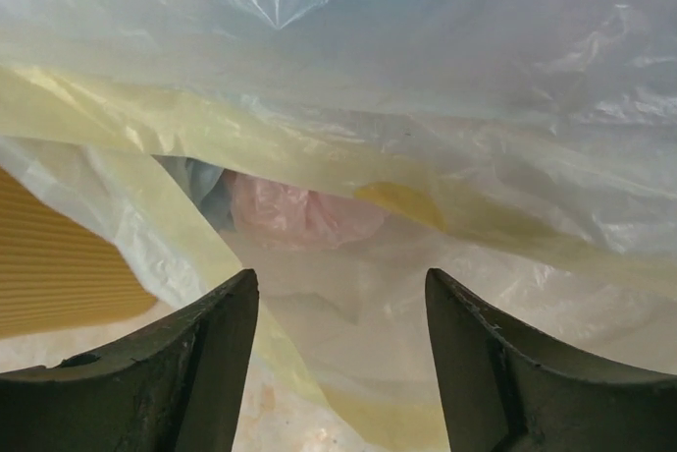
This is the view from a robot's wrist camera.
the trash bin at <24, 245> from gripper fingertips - 22.7 cm.
